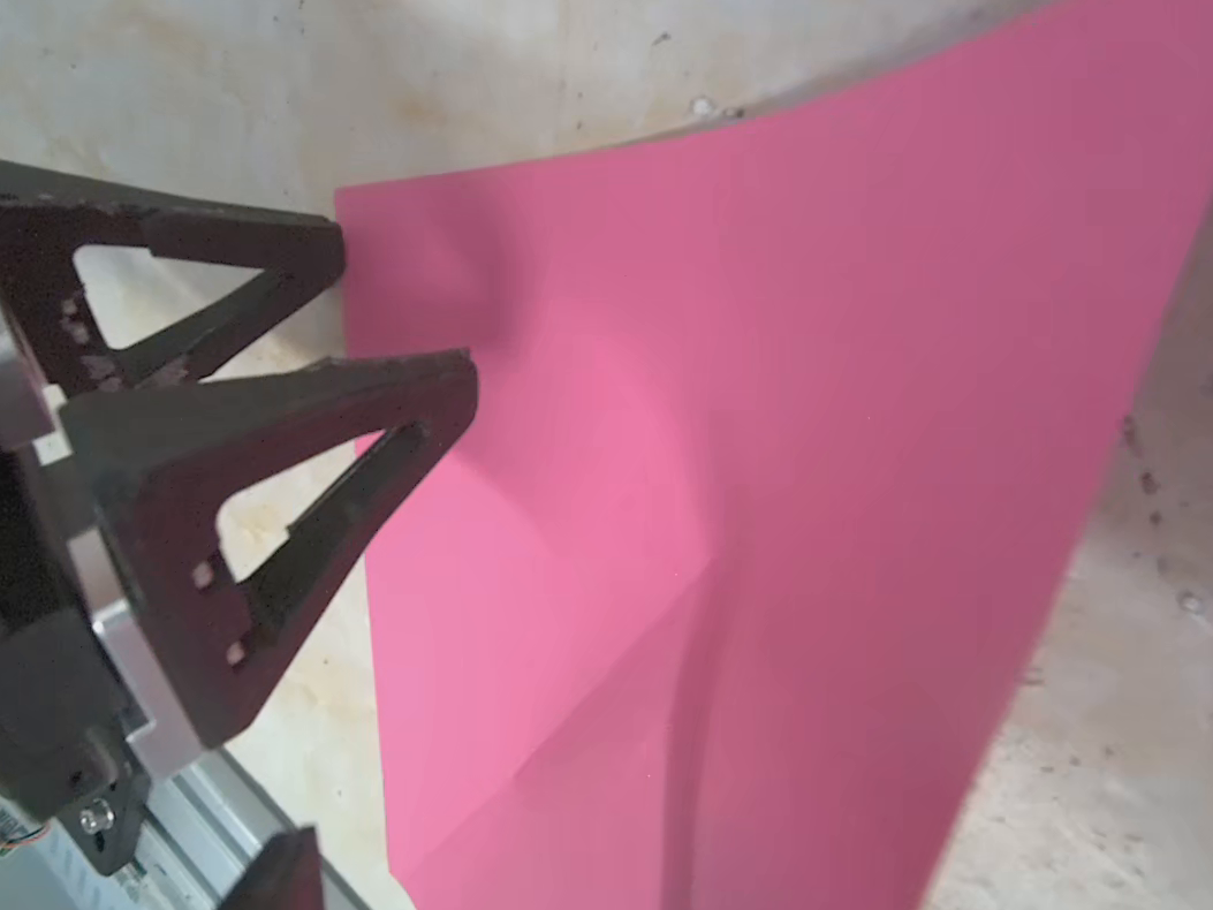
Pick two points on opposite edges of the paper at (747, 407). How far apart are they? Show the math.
True size: about 16.7 cm
Edges: (349, 250), (1076, 537)
Apparent size = sqrt((1076 - 349)^2 + (537 - 250)^2) = 782 px
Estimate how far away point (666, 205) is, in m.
0.16
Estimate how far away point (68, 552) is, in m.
0.12
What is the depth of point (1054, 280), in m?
0.12
